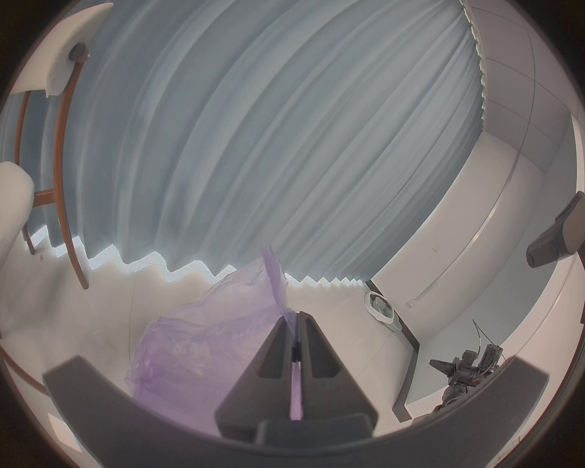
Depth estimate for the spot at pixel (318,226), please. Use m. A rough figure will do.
0.82 m.
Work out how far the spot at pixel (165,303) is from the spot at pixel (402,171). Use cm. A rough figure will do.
142 cm.
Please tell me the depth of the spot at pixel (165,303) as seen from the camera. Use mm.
484 mm.
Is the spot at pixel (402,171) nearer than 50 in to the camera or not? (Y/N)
Y.
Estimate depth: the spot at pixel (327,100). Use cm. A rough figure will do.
41 cm.
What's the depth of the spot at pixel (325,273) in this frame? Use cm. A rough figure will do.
120 cm.
